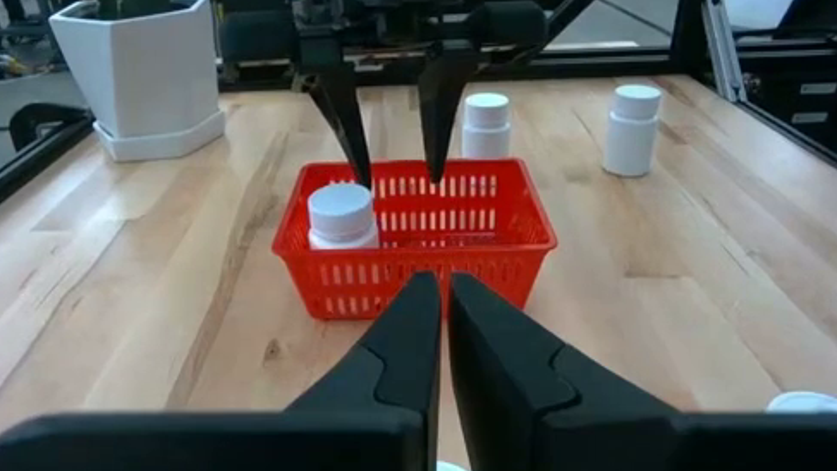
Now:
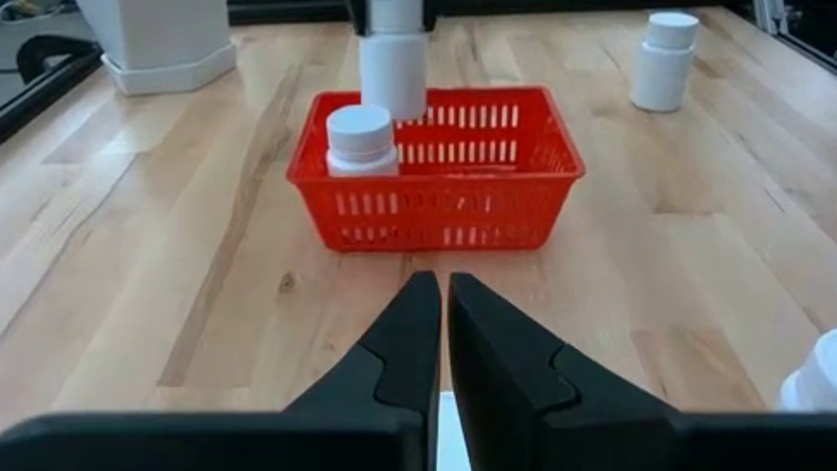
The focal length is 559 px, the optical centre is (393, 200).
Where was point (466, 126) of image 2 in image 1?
[447, 195]
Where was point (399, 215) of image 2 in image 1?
[381, 285]
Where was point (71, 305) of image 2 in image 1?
[57, 375]
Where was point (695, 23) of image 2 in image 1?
[658, 94]
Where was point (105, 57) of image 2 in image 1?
[97, 125]
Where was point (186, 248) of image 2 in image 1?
[173, 315]
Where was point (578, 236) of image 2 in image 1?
[554, 300]
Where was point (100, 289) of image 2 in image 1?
[87, 358]
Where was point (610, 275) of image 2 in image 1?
[585, 339]
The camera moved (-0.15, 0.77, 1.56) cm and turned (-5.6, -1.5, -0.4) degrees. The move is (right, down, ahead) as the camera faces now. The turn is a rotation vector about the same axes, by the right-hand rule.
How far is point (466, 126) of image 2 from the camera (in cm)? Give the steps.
In image 1: (447, 195)
Lens distortion: small
With the camera's turn undone = (447, 195) rotated by (5.6, 1.5, 0.4) degrees = (462, 140)
Parallax in y = 140 − 126 = 14 px
Pixels from centre = 140 − 200 = -60 px
Depth = (focal length × move down − pixels from centre × move ahead) / parallax = (559 × 0.77 − (-60) × 1.56) / 14 = (430.43 − (-93.6)) / 14 = 524.03 / 14 = 37.4 cm
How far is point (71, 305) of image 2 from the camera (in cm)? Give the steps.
In image 1: (57, 375)
Lens distortion: small
With the camera's turn undone = (57, 375) rotated by (5.6, 1.5, 0.4) degrees = (84, 312)
Parallax in x = 84 − 71 = 13 px
Pixels from centre = 84 − 393 = -309 px
Depth = (focal length × move right − pixels from centre × move ahead) / parallax = (559 × (-0.15) − (-309) × 1.56) / 13 = (-83.85 − (-482.04)) / 13 = 398.19 / 13 = 30.6 cm
